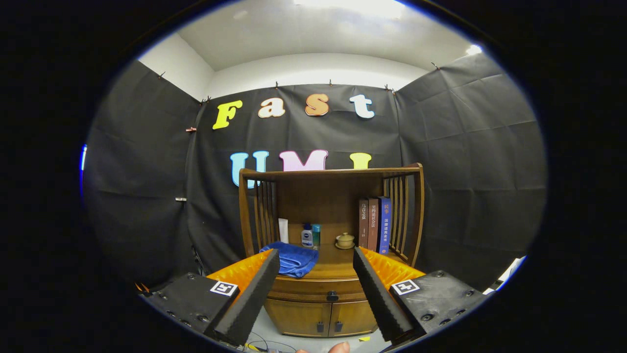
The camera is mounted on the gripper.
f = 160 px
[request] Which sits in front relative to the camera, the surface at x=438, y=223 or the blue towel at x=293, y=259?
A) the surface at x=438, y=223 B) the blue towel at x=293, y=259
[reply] B)
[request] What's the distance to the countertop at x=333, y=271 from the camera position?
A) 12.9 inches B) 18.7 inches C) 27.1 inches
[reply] B)
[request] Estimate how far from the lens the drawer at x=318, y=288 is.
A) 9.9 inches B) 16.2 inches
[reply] B)
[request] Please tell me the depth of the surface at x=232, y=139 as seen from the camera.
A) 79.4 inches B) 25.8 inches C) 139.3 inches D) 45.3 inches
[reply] D)
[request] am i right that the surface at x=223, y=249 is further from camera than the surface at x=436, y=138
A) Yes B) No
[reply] A)
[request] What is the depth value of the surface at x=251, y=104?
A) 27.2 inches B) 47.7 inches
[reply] B)
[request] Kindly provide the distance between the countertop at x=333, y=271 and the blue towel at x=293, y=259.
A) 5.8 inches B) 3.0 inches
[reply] A)
